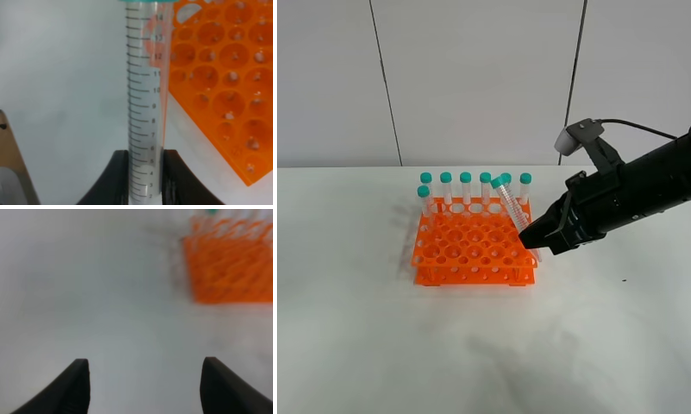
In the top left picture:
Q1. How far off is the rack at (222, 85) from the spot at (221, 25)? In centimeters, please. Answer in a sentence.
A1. The segment joining the spot at (221, 25) and the rack at (222, 85) has a length of 6.7cm.

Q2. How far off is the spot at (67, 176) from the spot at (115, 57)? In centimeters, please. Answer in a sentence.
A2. The segment joining the spot at (115, 57) and the spot at (67, 176) has a length of 17.1cm.

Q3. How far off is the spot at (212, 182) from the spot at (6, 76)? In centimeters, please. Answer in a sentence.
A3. The segment joining the spot at (6, 76) and the spot at (212, 182) has a length of 34.3cm.

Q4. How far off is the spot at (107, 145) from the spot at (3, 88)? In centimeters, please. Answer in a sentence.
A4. The segment joining the spot at (3, 88) and the spot at (107, 145) has a length of 20.6cm.

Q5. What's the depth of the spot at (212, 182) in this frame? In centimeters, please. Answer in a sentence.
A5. The range from the camera to the spot at (212, 182) is 27.7cm.

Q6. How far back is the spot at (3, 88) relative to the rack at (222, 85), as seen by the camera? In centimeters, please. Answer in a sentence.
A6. The range offset of the spot at (3, 88) beyond the rack at (222, 85) is 14.9cm.

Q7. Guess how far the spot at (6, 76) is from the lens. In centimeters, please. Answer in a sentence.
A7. The spot at (6, 76) appears at a camera distance of 41.6cm.

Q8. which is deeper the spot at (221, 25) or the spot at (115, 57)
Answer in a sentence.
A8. Of the spot at (221, 25) and the spot at (115, 57), the more distant from the viewpoint is the spot at (115, 57).

